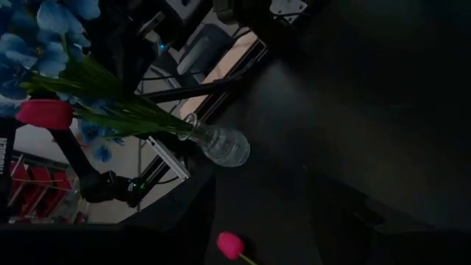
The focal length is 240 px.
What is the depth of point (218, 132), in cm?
41.5
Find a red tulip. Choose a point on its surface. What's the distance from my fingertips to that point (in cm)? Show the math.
Where the fingertips would meet: pixel (260, 174), depth ≈ 10.9 cm
Red tulip: pixel (46, 113), depth ≈ 24.6 cm
Forward = object depth − fingertip depth = 24.6 − 10.9 = 13.7 cm
Right of the fingertips ≈ -21.0 cm
Down from the fingertips ≈ -3.9 cm
Distance = √(forward² + right² + down²) = √(13.7² + (-21.0)² + (-3.9)²) = 25.4 cm
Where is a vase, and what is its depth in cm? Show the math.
Position in the image: (223, 143)
Edge pixels: (208, 157), (220, 127)
Span in pixels = √((220 − 208)² + (157 − 127)²) = 32 px
Actual span ≈ 5.8 cm
Depth = focal length × actual span ÷ span in pixels = 240 × 5.8 ÷ 32 = 43.5 cm
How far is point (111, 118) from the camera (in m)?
0.27
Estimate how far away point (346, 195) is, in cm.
7.5
